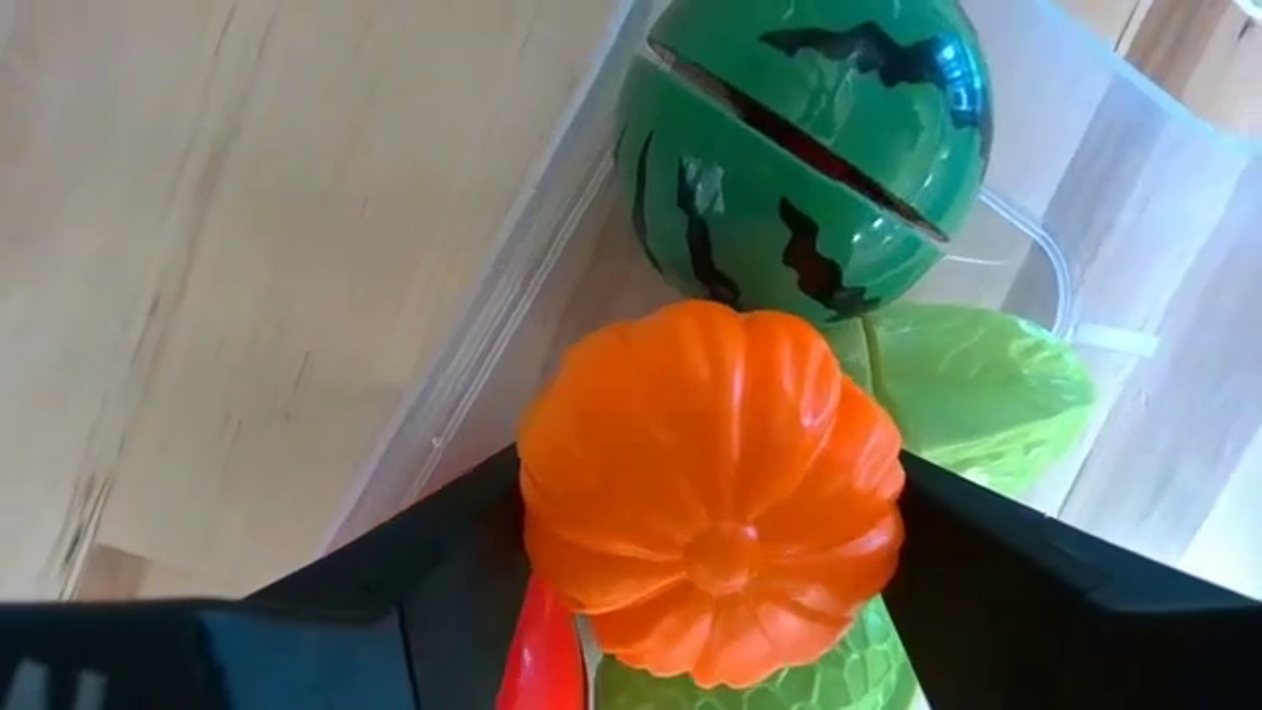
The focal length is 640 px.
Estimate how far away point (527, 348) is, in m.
0.136
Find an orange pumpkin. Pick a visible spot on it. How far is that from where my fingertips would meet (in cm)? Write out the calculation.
Where the fingertips would meet: pixel (704, 468), depth ≈ 10.9 cm
Orange pumpkin: pixel (710, 496), depth ≈ 7.5 cm
Ahead = object depth - fingertip depth = 7.5 - 10.9 = -3.4 cm
Right of the fingertips ≈ -0.2 cm
Down from the fingertips ≈ -0.3 cm
Total distance = √(ahead² + right² + down²) = √((-3.4)² + (-0.2)² + (-0.3)²) = 3.4 cm
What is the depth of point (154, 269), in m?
0.125
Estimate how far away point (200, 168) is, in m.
0.122
